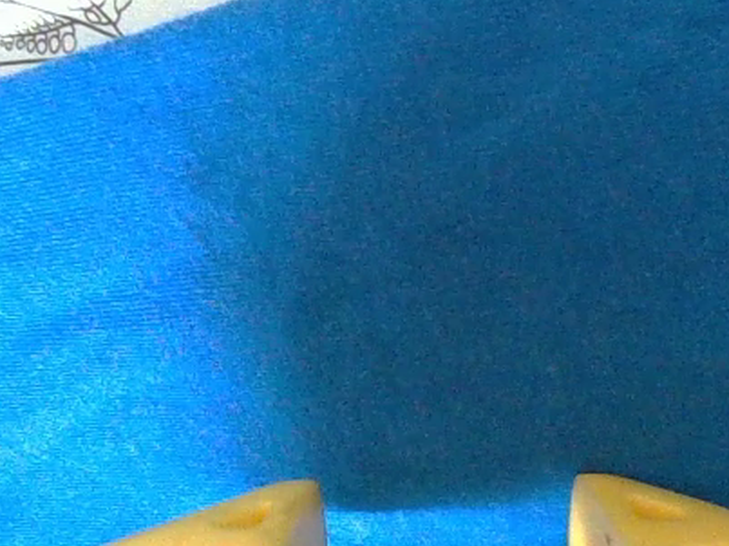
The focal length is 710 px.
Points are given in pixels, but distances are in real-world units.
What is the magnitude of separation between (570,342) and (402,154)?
3.1 centimetres

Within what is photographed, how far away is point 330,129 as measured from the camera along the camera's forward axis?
86mm

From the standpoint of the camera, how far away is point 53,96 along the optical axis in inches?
3.87

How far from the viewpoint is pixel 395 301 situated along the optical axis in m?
0.091

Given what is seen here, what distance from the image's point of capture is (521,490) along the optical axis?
0.312ft

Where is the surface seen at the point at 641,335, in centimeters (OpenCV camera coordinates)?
(3.3, 0.8, 8.3)

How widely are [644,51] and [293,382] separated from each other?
0.203 ft

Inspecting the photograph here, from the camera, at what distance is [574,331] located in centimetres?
8.5

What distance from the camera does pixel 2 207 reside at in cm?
10.5

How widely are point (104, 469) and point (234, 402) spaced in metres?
0.028

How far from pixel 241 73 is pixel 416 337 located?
40 millimetres

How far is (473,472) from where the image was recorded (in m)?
0.096

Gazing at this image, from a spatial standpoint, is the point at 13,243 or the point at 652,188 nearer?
the point at 652,188

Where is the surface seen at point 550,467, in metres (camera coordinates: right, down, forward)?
(0.025, 0.026, 0.092)

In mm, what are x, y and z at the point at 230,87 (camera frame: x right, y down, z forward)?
(-17, -23, 89)

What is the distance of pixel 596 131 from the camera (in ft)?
0.252

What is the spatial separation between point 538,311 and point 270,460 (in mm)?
45

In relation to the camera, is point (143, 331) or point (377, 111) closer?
point (377, 111)

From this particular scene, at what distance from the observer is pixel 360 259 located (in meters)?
0.091

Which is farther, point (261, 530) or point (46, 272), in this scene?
point (46, 272)

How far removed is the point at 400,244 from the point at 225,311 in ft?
0.090
